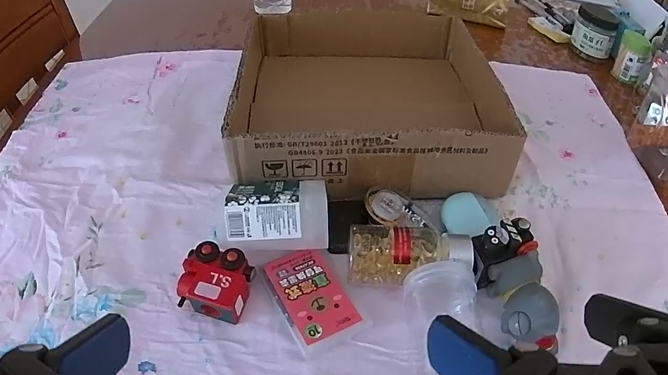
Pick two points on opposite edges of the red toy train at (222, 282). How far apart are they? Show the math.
Real span ≈ 5.3 cm
Opposite edges: (182, 270), (249, 291)
Apparent span = √((249 − 182)² + (291 − 270)²) = 70 px
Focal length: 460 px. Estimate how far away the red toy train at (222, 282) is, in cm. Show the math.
Distance from the camera = focal length × real span / apparent span = 460 × 5.3 / 70 = 34.8 cm
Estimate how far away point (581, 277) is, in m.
0.326
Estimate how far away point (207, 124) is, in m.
0.477
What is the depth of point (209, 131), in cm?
47.1
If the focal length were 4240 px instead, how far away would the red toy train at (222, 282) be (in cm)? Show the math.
Distance from the camera = focal length × real span / apparent span = 4240 × 5.3 / 70 = 321.0 cm
